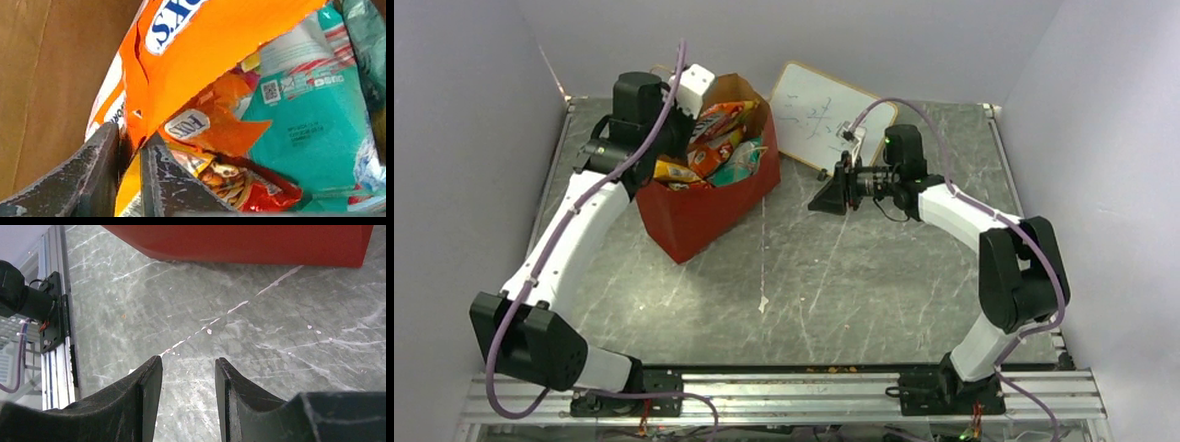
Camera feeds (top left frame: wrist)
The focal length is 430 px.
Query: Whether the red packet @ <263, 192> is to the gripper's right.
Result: Yes.
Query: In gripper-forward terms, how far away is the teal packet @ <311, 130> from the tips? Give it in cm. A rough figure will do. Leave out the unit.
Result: 5
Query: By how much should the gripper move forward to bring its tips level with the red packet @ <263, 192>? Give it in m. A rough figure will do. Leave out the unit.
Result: 0.03
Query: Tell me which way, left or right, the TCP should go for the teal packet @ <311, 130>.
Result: right
